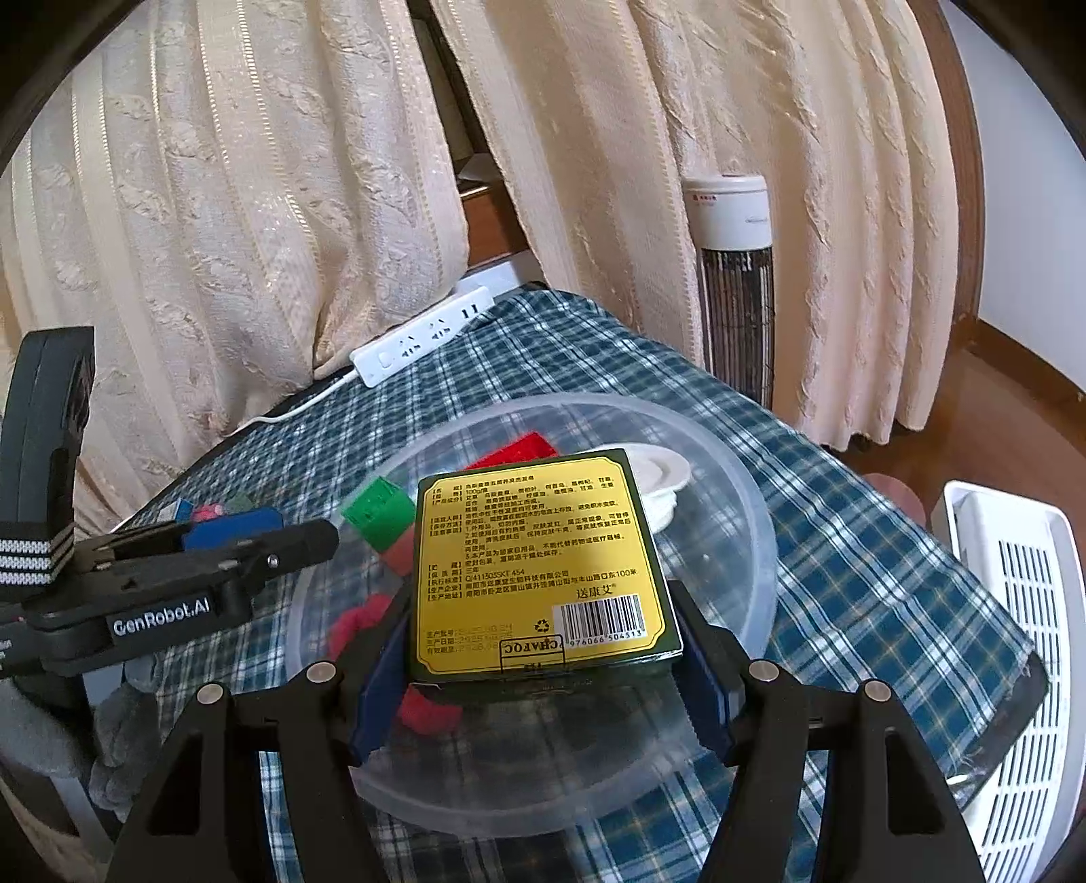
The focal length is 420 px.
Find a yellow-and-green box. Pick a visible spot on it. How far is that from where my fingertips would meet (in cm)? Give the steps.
Where the fingertips would meet: pixel (549, 592), depth ≈ 12.9 cm
Yellow-and-green box: pixel (537, 557), depth ≈ 10.5 cm
Forward = object depth - fingertip depth = 10.5 - 12.9 = -2.4 cm
Right of the fingertips ≈ -0.3 cm
Down from the fingertips ≈ -1.6 cm
Straight-line distance = √(forward² + right² + down²) = √((-2.4)² + (-0.3)² + (-1.6)²) = 2.9 cm
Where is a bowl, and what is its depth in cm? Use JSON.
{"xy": [747, 503], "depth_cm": 15.2}
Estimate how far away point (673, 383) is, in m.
0.28
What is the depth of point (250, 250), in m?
0.34
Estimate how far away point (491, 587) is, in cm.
10.0
